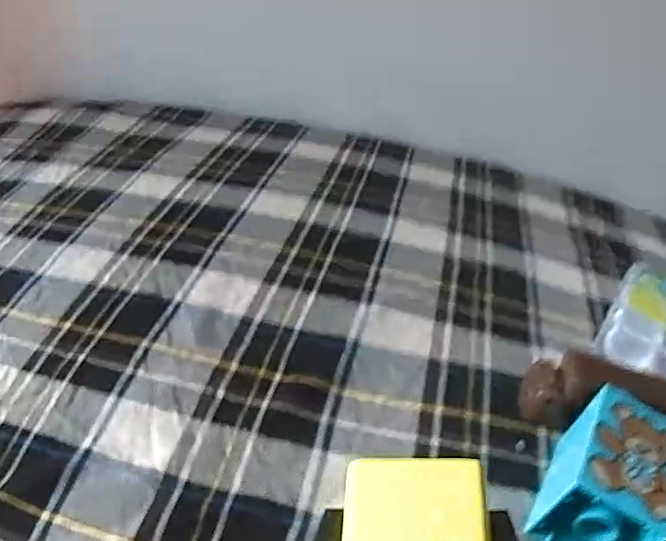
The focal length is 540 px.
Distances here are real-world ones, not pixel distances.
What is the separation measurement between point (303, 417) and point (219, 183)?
154mm

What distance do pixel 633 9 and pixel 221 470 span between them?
32.7 centimetres

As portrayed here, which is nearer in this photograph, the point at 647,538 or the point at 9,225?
the point at 647,538

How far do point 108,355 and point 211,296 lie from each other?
4.6cm

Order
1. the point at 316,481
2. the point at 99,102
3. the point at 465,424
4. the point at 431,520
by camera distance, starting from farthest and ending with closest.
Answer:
the point at 99,102 > the point at 465,424 > the point at 316,481 > the point at 431,520

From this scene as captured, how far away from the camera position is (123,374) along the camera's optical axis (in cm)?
16.6

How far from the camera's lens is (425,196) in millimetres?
287

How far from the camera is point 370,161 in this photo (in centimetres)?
31.4

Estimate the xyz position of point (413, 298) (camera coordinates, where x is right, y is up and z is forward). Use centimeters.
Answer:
(3.2, -1.1, 21.3)

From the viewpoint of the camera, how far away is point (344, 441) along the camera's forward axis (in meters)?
0.15

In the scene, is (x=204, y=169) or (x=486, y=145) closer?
(x=204, y=169)

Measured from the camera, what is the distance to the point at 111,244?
224 millimetres

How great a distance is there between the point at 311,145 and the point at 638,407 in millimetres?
245

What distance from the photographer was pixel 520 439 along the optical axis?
15.9 cm

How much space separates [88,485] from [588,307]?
0.694 feet

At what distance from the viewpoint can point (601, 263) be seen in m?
0.26

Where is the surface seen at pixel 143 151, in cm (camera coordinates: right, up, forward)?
(-11.2, 7.4, 30.2)

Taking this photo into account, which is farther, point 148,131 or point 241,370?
point 148,131

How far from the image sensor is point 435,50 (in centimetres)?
31.5

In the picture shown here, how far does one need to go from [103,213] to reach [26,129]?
154 millimetres

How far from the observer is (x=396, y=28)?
12.31 inches

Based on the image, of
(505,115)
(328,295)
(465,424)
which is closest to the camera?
(465,424)

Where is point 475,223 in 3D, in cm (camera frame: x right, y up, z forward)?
(7.1, 2.5, 27.0)
